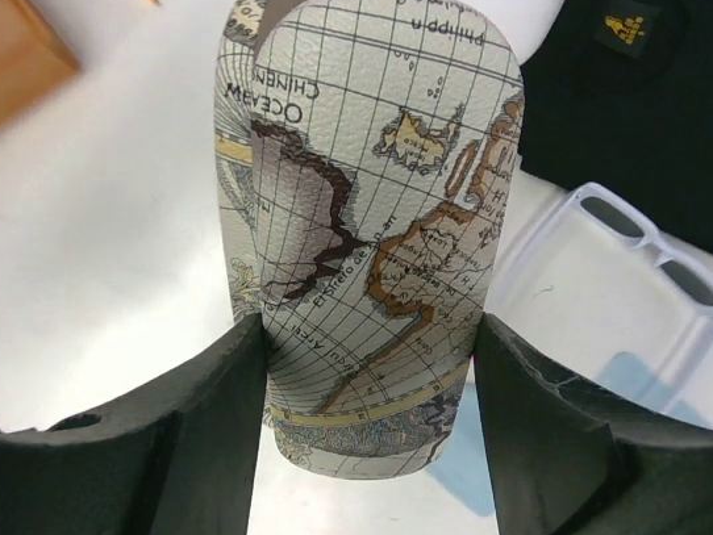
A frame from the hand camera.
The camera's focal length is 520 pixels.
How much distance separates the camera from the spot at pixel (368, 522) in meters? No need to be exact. 0.37m
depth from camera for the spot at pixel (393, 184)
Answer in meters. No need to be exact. 0.11m
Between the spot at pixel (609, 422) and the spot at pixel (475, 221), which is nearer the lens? the spot at pixel (609, 422)
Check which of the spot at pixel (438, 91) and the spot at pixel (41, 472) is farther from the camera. the spot at pixel (438, 91)
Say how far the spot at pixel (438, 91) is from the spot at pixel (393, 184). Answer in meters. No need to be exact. 0.02m
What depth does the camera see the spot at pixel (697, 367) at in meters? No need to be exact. 0.38m
